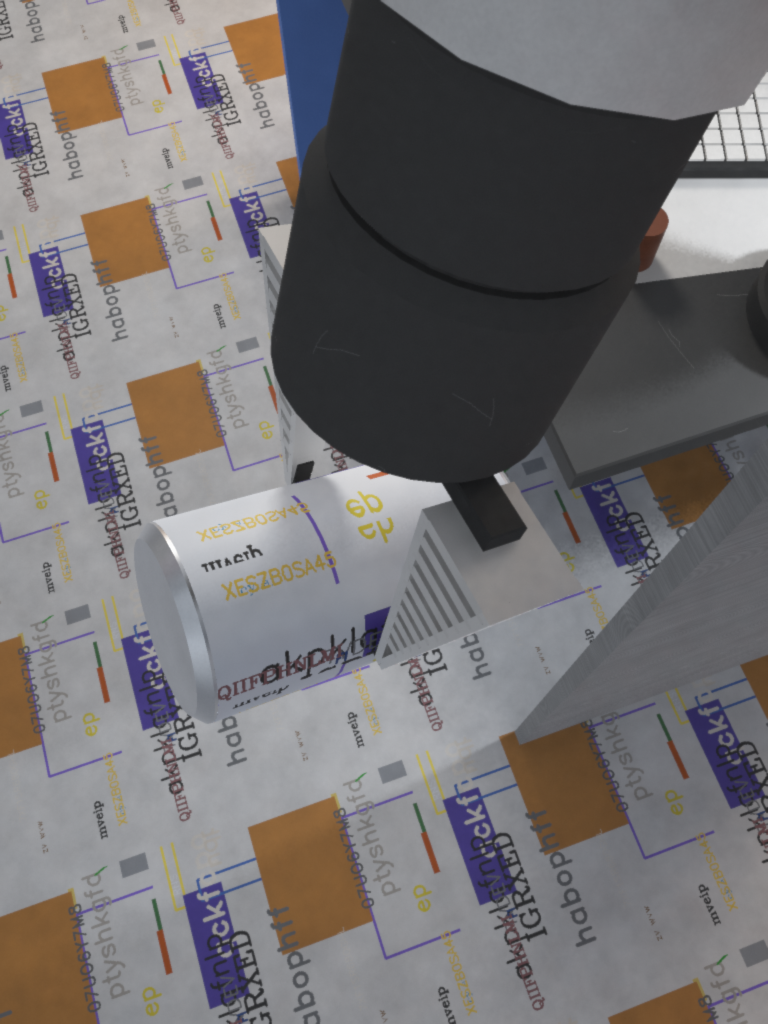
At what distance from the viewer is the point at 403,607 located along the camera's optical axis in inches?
9.76

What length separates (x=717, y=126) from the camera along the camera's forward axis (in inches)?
33.24

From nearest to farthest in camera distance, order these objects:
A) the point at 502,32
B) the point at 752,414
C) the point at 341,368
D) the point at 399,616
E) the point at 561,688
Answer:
the point at 502,32
the point at 341,368
the point at 399,616
the point at 752,414
the point at 561,688

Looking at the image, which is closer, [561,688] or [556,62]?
[556,62]

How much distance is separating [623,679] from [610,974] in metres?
0.475

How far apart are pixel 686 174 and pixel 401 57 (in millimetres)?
791

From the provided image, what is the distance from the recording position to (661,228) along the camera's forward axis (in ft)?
2.493

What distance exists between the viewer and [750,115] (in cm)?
84.9

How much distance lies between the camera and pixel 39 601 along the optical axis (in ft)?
4.496

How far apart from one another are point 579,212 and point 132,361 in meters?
1.473

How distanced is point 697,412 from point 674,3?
0.672m

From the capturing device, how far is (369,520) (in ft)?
0.920

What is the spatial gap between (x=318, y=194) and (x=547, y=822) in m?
1.205

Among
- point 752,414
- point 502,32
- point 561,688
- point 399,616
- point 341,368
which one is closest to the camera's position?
point 502,32

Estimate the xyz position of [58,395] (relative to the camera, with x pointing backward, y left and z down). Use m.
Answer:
(-1.506, 0.549, -0.197)

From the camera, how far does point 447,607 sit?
0.217 m

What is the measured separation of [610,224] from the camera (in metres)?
0.153

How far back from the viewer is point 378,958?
118.2cm

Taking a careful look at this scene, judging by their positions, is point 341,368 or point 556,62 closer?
point 556,62

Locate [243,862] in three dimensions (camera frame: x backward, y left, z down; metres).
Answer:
(-1.228, 0.193, 0.482)

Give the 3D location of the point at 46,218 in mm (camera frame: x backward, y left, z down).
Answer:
(-1647, 623, -542)

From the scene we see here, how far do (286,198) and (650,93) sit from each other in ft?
5.362
